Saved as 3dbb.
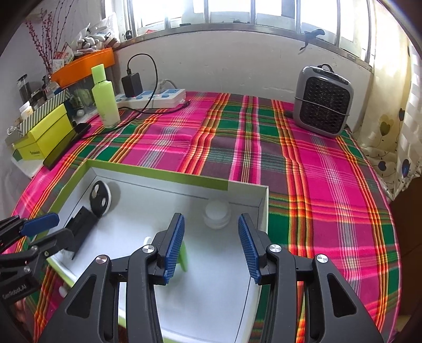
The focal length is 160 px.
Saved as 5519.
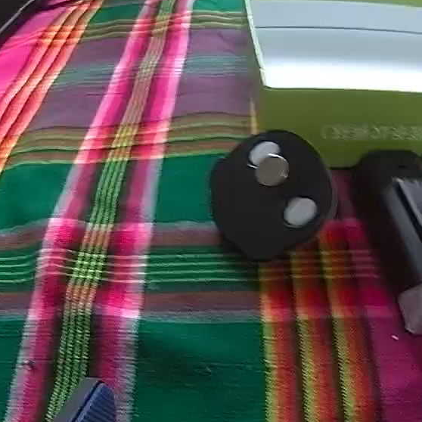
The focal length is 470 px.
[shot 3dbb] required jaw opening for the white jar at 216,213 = 2.5 centimetres.
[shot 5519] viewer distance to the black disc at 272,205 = 13.7 centimetres.
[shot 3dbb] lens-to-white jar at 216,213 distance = 14.6 centimetres.
